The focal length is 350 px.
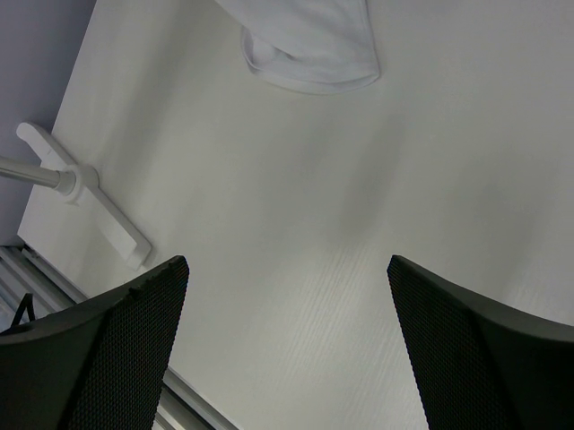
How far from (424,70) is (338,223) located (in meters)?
0.15

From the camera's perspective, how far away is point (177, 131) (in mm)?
433

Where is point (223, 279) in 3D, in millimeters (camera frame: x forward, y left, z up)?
(373, 71, -64)

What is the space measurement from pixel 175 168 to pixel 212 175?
60 mm

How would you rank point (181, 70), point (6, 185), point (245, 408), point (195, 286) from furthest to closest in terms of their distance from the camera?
point (6, 185) > point (181, 70) > point (195, 286) > point (245, 408)

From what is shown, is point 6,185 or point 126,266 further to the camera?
point 6,185

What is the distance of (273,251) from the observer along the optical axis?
1.147ft

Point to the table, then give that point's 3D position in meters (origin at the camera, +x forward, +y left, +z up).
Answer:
[296, 178], at (0.347, -0.006, 0.040)

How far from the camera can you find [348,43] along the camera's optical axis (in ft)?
1.10

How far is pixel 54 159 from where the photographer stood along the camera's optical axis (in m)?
0.52

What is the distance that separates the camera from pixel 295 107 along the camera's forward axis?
357 millimetres

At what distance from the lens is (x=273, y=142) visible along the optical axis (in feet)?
1.20

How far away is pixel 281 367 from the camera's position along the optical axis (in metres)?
0.33

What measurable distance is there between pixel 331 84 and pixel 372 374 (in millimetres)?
267

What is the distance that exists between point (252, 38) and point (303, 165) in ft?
0.55

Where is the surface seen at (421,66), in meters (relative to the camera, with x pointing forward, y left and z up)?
(0.303, -0.114, 0.132)

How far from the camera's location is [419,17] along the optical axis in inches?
12.17

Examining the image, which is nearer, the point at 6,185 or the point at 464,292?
the point at 464,292
